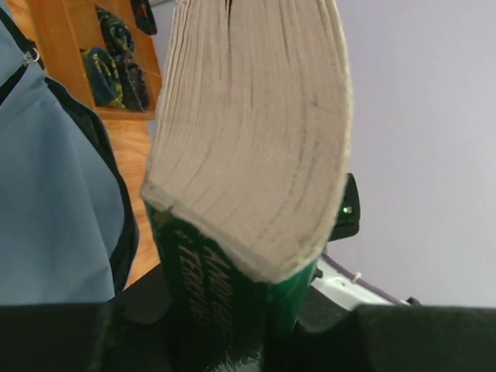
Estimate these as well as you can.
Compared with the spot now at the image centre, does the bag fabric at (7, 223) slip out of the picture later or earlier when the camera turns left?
later
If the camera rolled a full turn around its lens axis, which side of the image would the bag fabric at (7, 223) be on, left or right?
left
